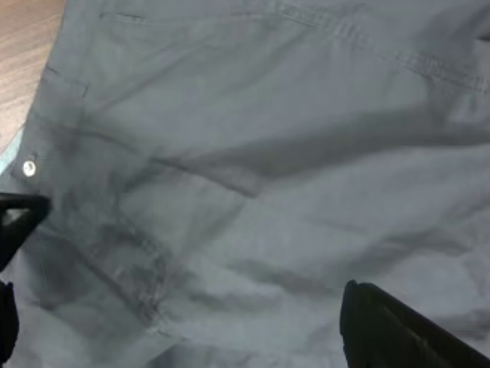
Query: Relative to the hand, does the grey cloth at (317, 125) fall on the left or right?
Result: Right, as far as I can tell.
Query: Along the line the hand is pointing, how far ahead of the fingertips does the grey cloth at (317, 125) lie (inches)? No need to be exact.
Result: Still 11in.
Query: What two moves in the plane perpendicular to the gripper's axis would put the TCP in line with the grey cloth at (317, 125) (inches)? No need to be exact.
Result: Shift 4in to the right and 3in down.
